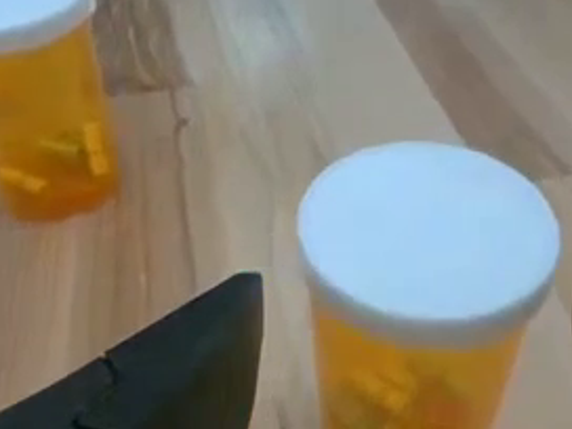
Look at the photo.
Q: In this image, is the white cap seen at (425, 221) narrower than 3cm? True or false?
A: False
